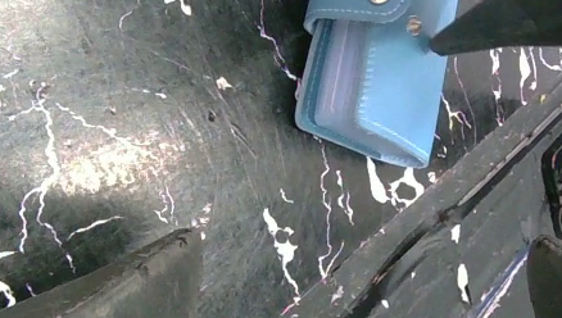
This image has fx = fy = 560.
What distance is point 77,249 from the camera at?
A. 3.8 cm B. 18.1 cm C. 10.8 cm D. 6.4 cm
B
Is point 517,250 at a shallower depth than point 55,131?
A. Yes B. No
B
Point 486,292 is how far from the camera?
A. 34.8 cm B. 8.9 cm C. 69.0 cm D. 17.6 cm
A
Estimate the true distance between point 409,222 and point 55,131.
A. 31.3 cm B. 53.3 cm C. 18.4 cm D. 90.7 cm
C
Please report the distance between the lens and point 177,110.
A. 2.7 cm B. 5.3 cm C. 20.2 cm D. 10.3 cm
C
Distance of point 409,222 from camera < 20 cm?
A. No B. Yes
A
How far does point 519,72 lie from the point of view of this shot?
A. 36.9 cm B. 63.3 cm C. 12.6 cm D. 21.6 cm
A
